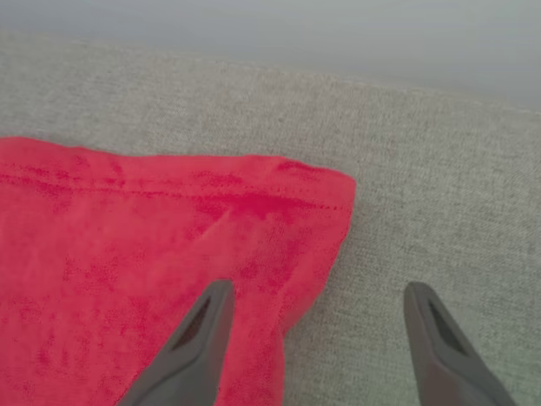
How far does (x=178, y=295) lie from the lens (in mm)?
148

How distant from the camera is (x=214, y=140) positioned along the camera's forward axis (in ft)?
0.538

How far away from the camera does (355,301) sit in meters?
0.125

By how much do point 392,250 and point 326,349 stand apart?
36mm

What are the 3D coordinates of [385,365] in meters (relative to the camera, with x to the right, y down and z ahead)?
(0.032, 0.046, 0.115)

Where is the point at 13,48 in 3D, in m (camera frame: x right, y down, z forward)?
(-0.114, -0.068, 0.210)

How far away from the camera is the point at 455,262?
0.121 m

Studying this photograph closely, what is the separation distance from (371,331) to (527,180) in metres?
0.067

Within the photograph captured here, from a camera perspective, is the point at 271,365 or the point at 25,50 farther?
the point at 25,50

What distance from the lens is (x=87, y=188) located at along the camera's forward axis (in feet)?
0.567

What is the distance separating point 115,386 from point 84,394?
1.1 centimetres

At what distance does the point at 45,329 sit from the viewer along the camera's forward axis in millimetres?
150

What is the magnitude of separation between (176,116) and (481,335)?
131 millimetres

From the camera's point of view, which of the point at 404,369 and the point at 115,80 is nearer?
the point at 404,369

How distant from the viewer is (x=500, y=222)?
12.3 cm

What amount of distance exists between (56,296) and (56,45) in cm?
11.6

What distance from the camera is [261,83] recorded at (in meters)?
0.172

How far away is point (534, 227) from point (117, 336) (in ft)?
0.445

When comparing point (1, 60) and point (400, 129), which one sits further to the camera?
point (1, 60)

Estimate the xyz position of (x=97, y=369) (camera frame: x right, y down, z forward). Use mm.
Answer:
(-56, 54, 139)

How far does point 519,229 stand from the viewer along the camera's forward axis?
12.0 centimetres
